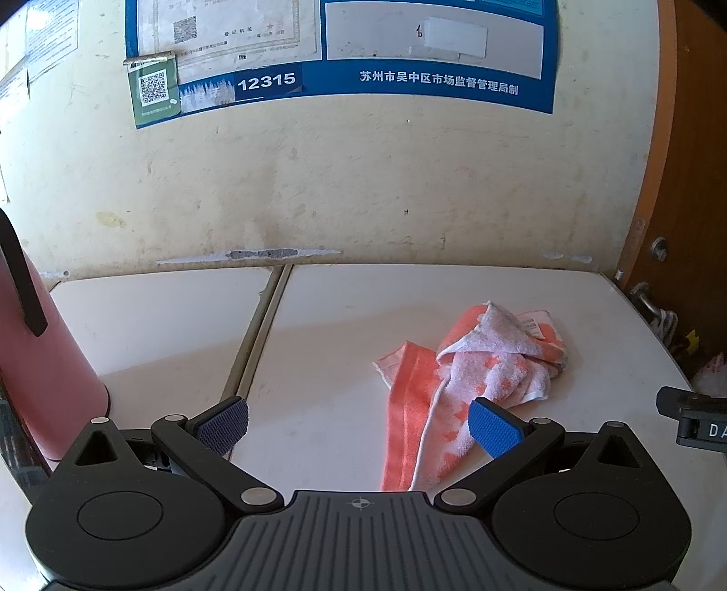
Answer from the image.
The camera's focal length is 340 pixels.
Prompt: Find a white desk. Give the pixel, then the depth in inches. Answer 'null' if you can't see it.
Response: (327, 328), 16.9 inches

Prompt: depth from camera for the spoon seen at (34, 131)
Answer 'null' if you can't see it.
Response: null

